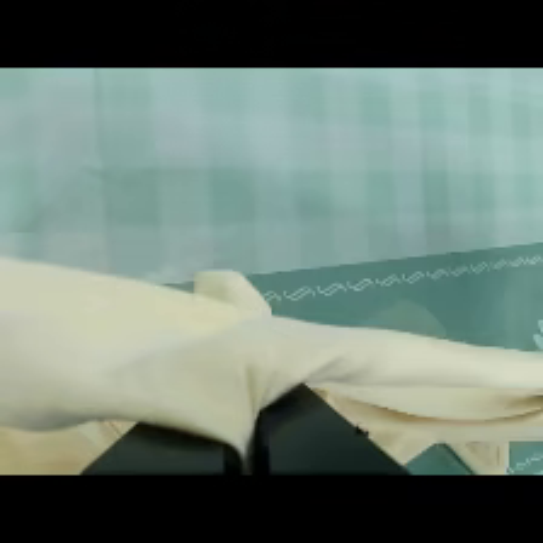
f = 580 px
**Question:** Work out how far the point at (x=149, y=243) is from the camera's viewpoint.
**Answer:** 39.3 centimeters

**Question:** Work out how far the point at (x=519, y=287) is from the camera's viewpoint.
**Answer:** 65.7 centimeters

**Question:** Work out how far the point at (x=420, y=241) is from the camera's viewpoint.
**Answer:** 55.5 centimeters

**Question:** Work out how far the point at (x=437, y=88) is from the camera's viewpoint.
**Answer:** 56.7 centimeters

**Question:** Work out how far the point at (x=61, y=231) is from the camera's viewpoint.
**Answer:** 35.9 centimeters

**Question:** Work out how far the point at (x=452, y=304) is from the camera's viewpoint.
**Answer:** 58.4 centimeters

